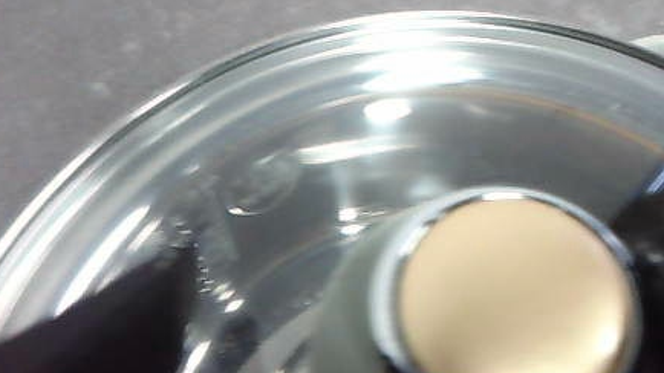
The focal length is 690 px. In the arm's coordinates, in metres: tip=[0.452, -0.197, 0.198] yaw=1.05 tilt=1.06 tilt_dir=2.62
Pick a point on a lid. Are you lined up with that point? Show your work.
Lid: at (292, 149)
Where the gripper would land if lowered vertically: (407, 260)
Gap right in the image ≈ -0.035 m
Gap up in the image ≈ 0.065 m
Image right, in the arm's axes = (cos(yaw), sin(yaw)) = (cos(1.05), sin(1.05)) = (0.498, 0.867)
Image up, in the arm's axes = (-sin(yaw), cos(yaw)) = (-0.867, 0.498)
Move = gap right × image right + gap up × image up = -0.035 × (0.498, 0.867) + 0.065 × (-0.867, 0.498) = (-0.074, 0.002) m
Target = tip + move = (0.452, -0.197) + (-0.074, 0.002) = (0.378, -0.195) m
Length of the move = √((-0.074)² + 0.002²) = 0.074 m
Lined up (within 0.02 m)? 0.074 ≥ 0.02, so no
